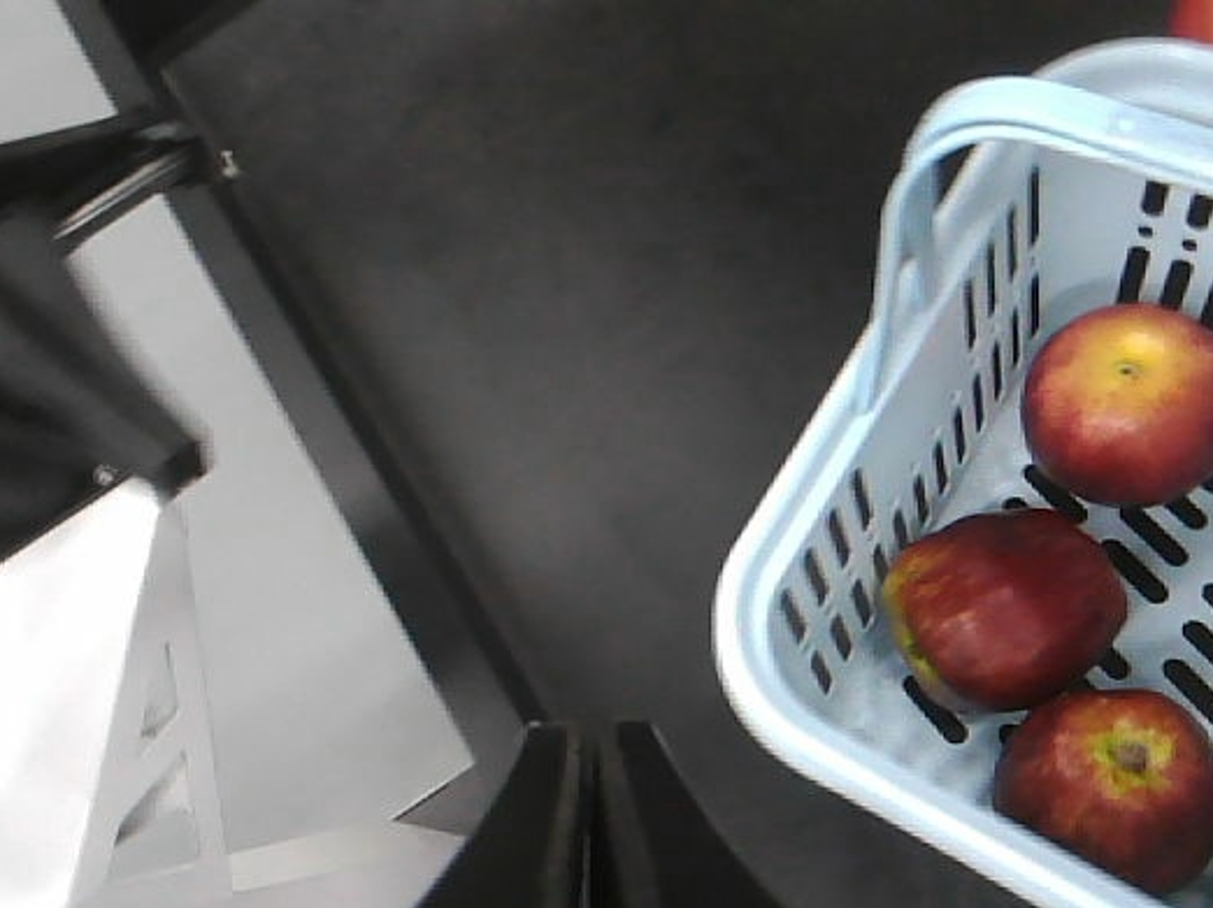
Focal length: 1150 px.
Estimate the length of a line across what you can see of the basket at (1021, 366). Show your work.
Actual size ~ 20.8 cm
Edges: (1021, 77), (1021, 895)
Apparent size = 895 - 77 = 818 px
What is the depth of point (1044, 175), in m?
0.40
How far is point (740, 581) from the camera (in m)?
0.36
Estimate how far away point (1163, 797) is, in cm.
36.9
